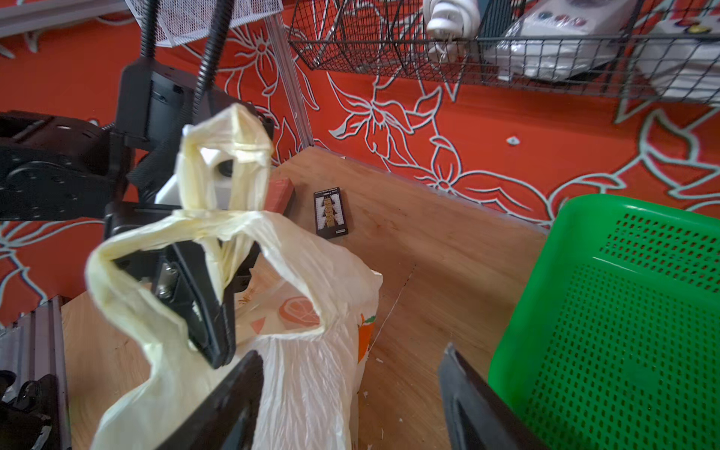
The green basket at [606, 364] on the left side of the tool?
(A) No
(B) Yes

A

How much more forward travel do the fingers need to be level with the green basket?
(A) 240mm
(B) 144mm
(C) 401mm

B

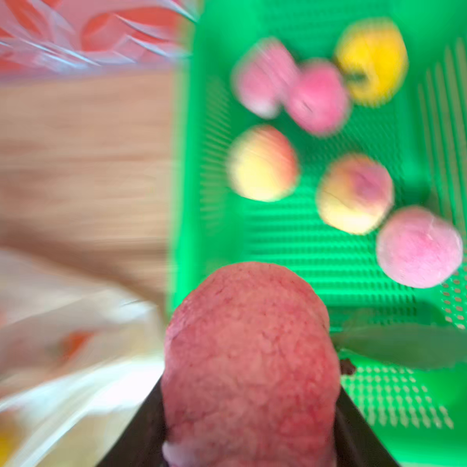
The green basket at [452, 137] on the left side of the tool?
(A) No
(B) Yes

A

How much more forward travel do the fingers need to be level with the green basket?
(A) 186mm
(B) 107mm
(C) 61mm

A

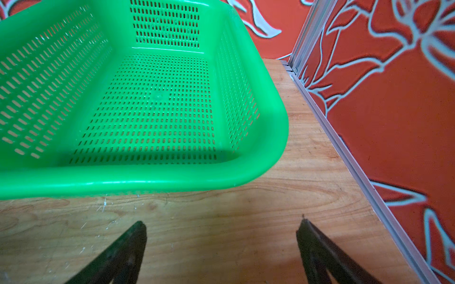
The green basket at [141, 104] on the left side of the tool?
(A) Yes
(B) No

A

How much more forward travel do the fingers need to be level with the green basket?
(A) 178mm
(B) 116mm

A

